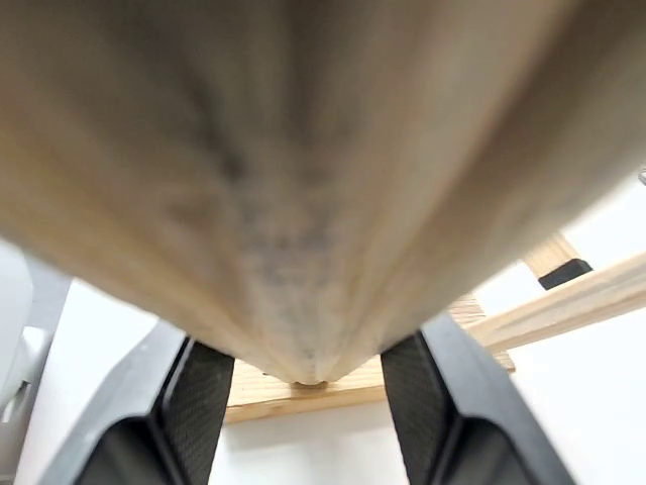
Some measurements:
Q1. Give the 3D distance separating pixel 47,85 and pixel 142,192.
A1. ~0.5 in

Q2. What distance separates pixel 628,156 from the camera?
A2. ~1.3 in

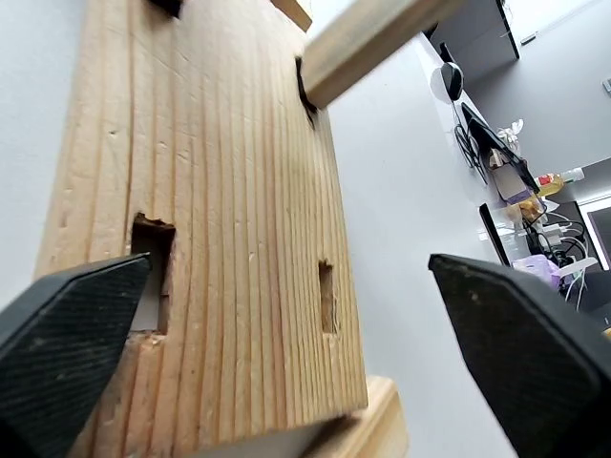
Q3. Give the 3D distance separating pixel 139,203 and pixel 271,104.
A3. ~3.5 in

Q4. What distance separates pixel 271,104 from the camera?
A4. ~5.8 in

